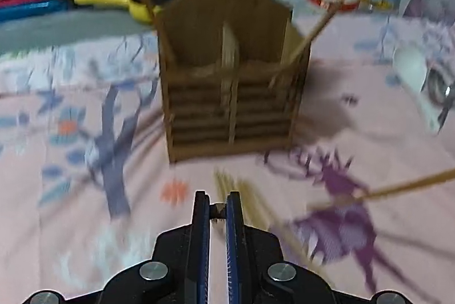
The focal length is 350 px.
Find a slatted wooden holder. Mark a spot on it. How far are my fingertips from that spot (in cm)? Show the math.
Where the fingertips would meet: pixel (217, 206), depth ~ 13.1 cm
Slatted wooden holder: pixel (233, 56), depth ~ 32.4 cm
Forward = object depth - fingertip depth = 32.4 - 13.1 = 19.3 cm
Right of the fingertips ~ 1.5 cm
Down from the fingertips ~ -8.8 cm
Total distance = sqrt(forward**2 + right**2 + down**2) = sqrt(19.3**2 + 1.5**2 + (-8.8)**2) = 21.3 cm
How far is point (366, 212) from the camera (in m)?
0.329
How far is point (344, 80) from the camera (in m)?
0.517
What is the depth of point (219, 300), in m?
0.260
